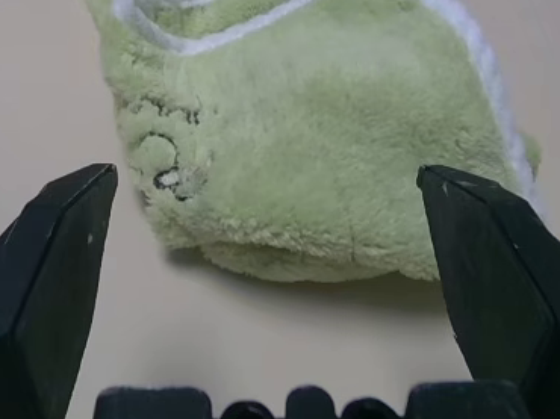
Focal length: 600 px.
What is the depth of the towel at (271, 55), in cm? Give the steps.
Real size ≈ 12.4 cm
Edges: (115, 101), (457, 1)
Size in pixels = √((457 - 115)² + (101 - 1)²) = 356 px
Distance from the camera = focal length · real size / size in pixels = 600 · 12.4 / 356 = 20.9 cm
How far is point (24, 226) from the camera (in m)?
0.095
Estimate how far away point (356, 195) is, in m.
0.182
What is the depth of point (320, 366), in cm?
18.3
